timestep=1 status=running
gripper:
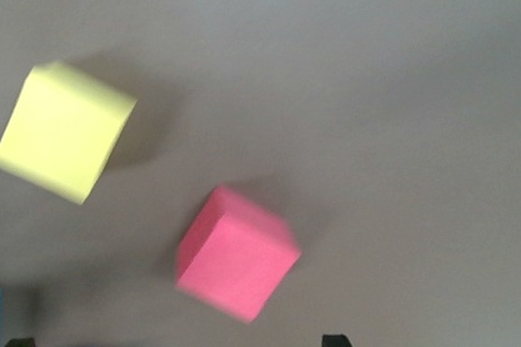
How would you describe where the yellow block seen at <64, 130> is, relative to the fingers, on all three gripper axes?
left 77 millimetres, up 68 millimetres, forward 137 millimetres
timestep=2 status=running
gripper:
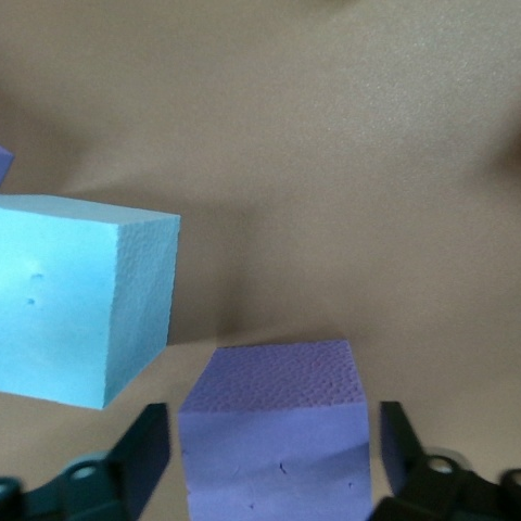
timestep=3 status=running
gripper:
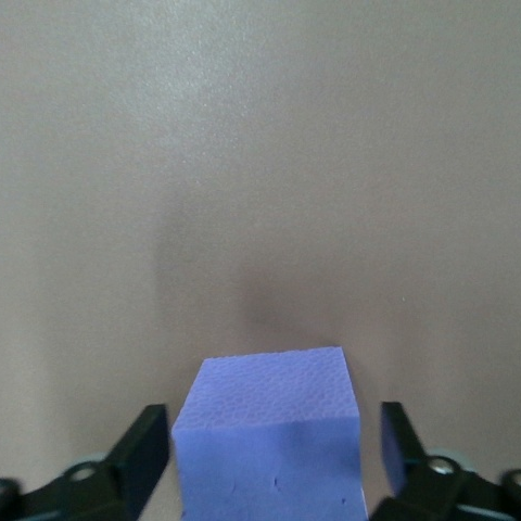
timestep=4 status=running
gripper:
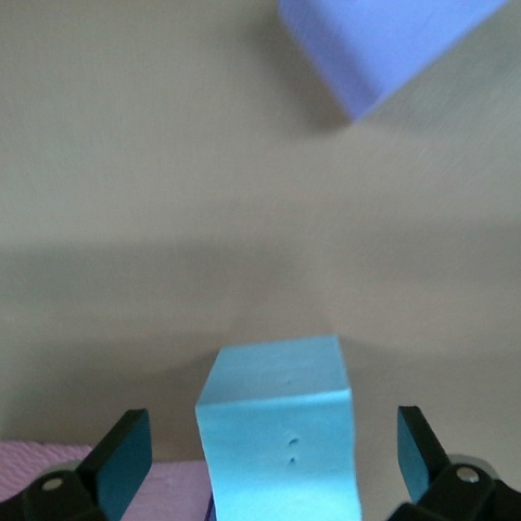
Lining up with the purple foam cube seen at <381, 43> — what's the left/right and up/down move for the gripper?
right 37 millimetres, up 135 millimetres
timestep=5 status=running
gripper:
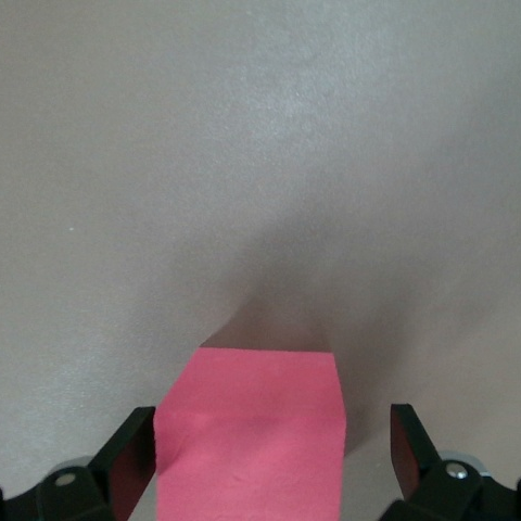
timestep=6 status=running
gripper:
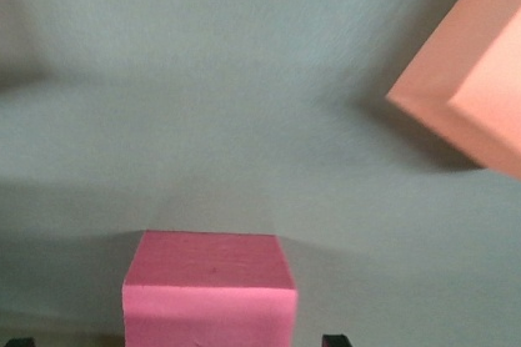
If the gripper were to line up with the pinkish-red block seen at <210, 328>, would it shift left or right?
right
